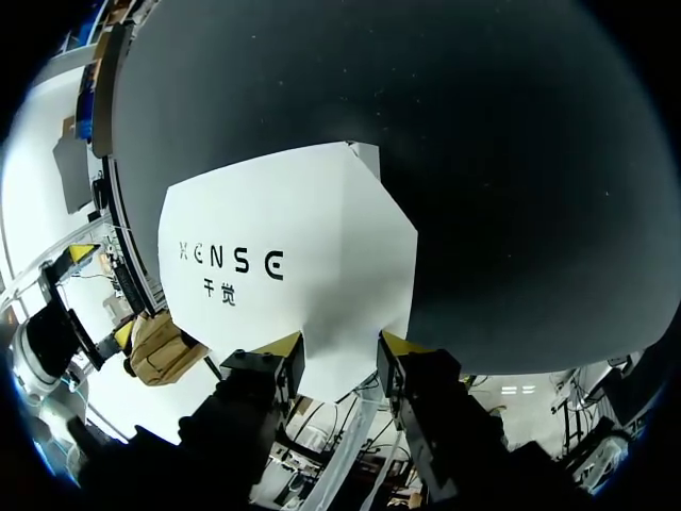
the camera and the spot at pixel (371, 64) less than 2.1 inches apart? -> No.
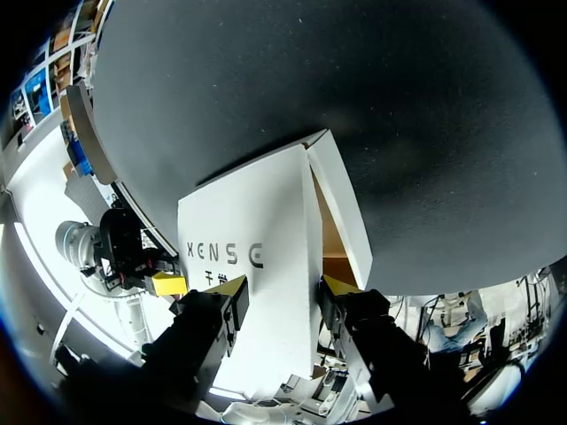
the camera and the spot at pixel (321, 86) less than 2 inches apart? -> No.
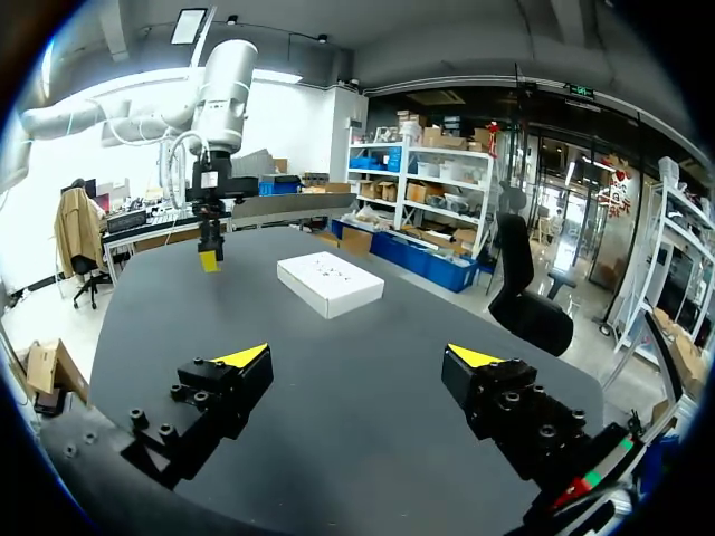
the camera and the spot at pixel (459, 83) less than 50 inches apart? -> No.
